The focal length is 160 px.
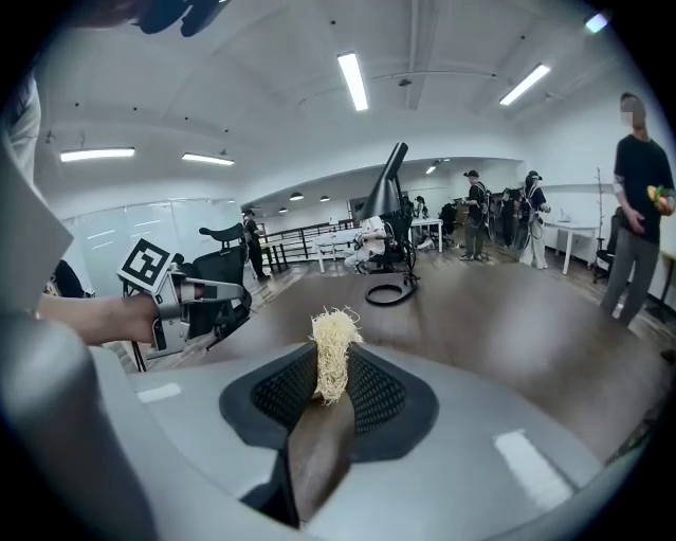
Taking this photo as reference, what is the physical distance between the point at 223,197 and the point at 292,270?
9.664 feet

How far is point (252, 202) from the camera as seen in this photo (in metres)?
4.343

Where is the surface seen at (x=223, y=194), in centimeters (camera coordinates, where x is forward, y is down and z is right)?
(366.2, -213.0, -322.1)

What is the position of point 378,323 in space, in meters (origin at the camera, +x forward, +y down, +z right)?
(0.409, 0.141, 0.107)

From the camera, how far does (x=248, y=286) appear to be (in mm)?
3151

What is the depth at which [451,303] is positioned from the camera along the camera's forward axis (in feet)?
1.366

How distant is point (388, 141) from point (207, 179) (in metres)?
4.532

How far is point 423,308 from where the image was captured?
1.401 ft

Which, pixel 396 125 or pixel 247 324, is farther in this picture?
pixel 396 125

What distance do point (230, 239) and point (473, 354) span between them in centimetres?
137.6

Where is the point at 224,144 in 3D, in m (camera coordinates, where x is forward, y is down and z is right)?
(2.832, -3.139, -2.837)

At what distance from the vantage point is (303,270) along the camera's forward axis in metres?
3.654

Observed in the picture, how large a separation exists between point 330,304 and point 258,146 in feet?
15.908

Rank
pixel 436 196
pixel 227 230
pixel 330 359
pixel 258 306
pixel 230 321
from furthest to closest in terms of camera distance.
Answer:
pixel 436 196 → pixel 258 306 → pixel 230 321 → pixel 227 230 → pixel 330 359

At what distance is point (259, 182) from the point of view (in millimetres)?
3849

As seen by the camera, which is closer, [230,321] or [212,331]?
[230,321]

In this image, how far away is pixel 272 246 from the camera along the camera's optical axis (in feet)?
11.796

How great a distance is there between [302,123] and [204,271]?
387.9 cm

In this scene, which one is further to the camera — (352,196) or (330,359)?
(352,196)

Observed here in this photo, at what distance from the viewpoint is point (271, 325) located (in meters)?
0.473

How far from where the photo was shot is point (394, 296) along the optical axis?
522 mm

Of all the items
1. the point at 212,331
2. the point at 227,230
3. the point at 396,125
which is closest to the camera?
the point at 227,230

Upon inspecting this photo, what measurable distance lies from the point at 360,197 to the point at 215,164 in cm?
437.3
